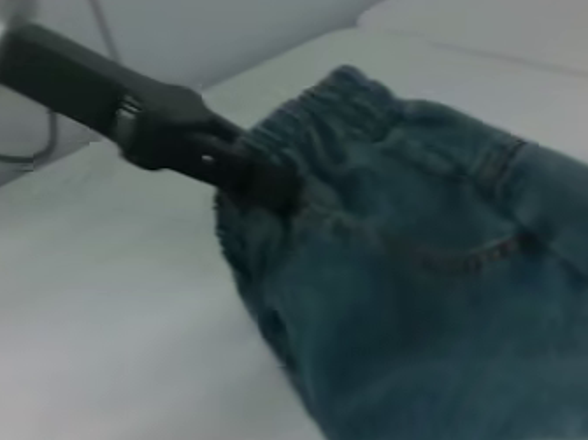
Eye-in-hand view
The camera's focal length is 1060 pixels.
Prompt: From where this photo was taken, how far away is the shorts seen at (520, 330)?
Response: 0.433 m

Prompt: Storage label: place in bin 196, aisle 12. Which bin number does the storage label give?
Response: 196

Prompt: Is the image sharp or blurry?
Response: Blurry

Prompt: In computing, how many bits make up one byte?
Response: Eight

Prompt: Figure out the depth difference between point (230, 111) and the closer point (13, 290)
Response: 0.158 m

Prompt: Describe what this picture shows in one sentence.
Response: A dark gripper is holding the gathered waistband of a blue denim garment over a white surface.

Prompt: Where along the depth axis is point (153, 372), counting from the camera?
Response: 0.507 m

